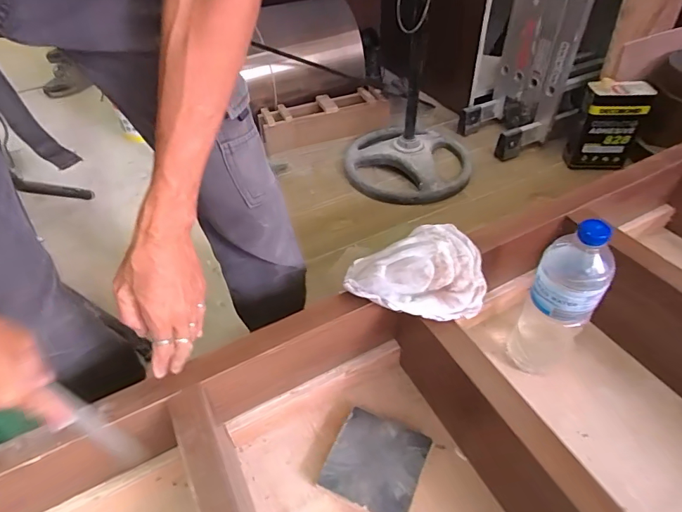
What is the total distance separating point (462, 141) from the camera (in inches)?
64.36

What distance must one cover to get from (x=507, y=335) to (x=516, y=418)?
263 millimetres

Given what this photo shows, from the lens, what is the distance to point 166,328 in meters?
0.442

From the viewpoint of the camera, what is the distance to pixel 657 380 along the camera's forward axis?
2.072 feet

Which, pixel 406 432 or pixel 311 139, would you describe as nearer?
pixel 406 432

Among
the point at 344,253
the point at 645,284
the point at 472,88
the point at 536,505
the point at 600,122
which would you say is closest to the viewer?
the point at 536,505

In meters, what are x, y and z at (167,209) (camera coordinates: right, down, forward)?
(-0.162, -0.043, 0.410)

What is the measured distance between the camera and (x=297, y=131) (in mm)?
1554

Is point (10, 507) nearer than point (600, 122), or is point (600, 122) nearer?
point (10, 507)

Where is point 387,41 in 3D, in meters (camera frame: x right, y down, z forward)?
(0.205, -0.952, 1.952)

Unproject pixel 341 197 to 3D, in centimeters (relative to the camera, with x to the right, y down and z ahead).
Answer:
(0.1, -19.7, 149.0)

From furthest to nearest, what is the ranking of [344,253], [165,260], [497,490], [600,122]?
[600,122] > [344,253] > [497,490] > [165,260]

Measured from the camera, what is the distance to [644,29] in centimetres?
139.0

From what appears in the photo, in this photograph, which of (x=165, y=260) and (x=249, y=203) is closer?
(x=165, y=260)

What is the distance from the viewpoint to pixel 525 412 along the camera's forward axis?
0.451 meters

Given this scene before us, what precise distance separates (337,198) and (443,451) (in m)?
1.038

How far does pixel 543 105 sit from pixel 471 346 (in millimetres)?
1300

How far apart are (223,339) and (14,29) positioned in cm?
73.6

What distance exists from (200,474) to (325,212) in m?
1.147

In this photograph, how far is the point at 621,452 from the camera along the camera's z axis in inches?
22.41

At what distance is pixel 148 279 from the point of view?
16.51 inches

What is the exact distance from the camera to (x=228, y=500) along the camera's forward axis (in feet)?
1.326

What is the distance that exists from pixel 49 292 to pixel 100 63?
0.263m
